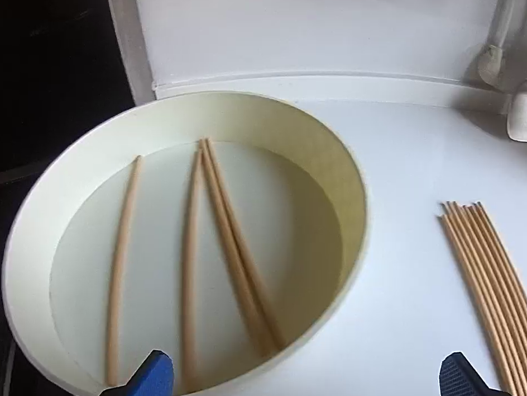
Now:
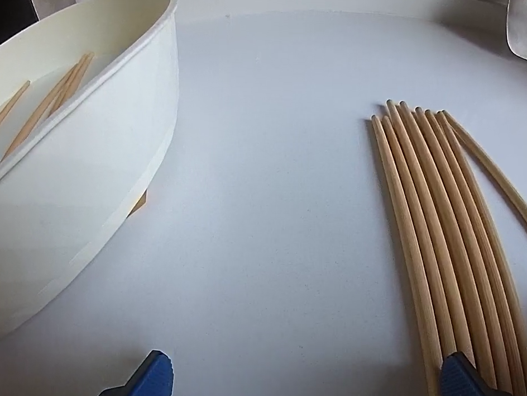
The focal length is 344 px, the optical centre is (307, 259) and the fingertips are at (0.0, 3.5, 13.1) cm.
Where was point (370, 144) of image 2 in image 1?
[446, 237]
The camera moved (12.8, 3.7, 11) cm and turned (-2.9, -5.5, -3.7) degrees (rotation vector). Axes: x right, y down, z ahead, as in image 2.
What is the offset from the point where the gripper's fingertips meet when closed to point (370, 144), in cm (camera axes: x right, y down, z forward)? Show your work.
Match in image 1: (446, 237)
Lens distortion: too large to triangulate
Depth by eye ≈ 18.5 cm
Right of the camera ≈ 3.6 cm
Down from the camera ≈ -6.5 cm
Offset = (right, down, depth) − fingertips = (3.6, -6.5, 18.5) − (0.0, 3.5, 13.1) = (3.6, -10.0, 5.4) cm
Between the fingers? no
